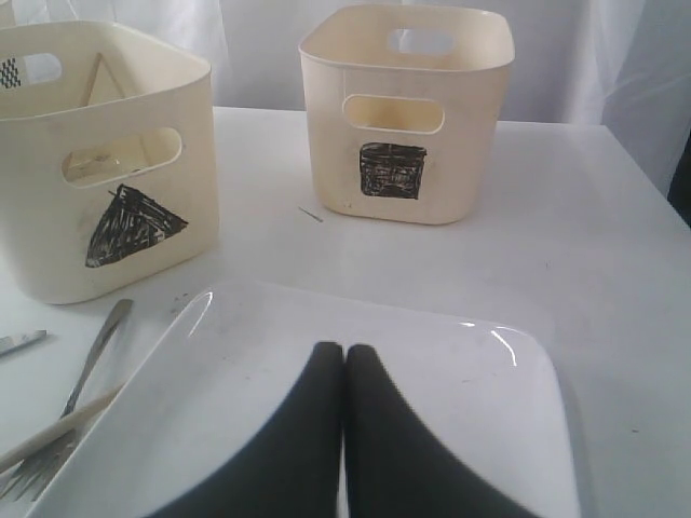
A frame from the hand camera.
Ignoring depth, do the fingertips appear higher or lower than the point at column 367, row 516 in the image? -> higher
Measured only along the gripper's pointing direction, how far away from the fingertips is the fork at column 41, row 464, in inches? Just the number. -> 5.7
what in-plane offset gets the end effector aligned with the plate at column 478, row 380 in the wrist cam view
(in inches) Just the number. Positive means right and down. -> [3.7, 5.7]
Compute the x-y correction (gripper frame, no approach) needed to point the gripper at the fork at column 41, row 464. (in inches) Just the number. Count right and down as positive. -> [-6.8, 6.2]
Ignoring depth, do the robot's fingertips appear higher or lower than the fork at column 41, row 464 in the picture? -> higher
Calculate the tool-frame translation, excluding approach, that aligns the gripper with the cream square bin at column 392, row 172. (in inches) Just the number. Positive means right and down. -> [2.0, 1.7]
